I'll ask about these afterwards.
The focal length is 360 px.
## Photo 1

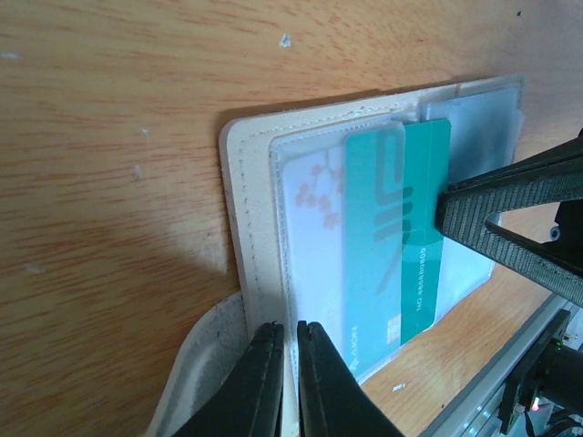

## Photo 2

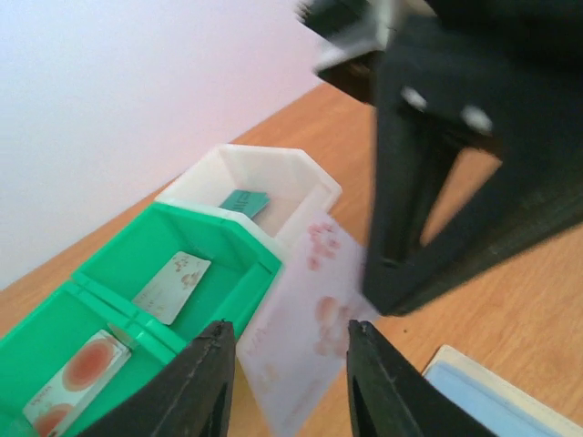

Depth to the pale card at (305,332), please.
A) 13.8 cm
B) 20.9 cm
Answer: A
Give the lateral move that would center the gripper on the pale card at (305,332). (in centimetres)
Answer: Right by 0.5 cm
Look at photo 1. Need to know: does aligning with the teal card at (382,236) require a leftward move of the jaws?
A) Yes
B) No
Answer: B
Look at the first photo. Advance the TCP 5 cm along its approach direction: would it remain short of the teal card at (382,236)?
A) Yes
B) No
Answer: B
